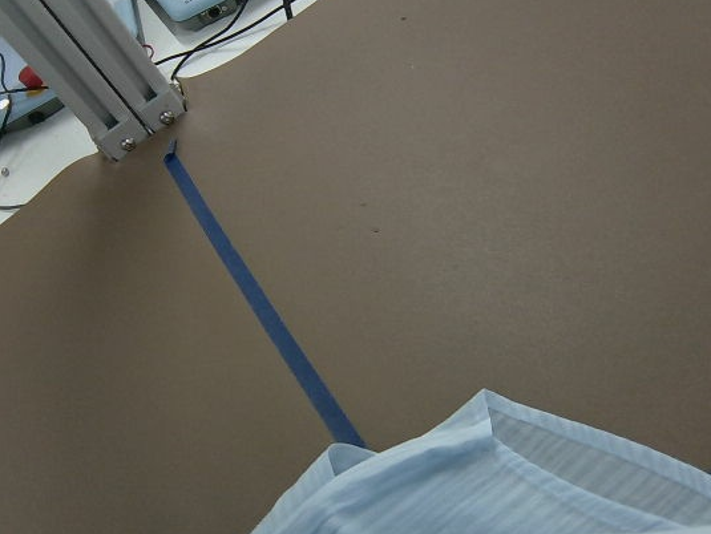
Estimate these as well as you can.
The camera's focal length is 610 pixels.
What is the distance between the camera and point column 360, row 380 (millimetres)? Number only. 288
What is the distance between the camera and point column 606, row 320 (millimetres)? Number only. 266
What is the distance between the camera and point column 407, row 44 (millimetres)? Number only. 408
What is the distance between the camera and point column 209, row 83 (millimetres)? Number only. 453
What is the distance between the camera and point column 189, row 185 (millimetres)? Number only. 402
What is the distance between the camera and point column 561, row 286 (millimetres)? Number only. 281
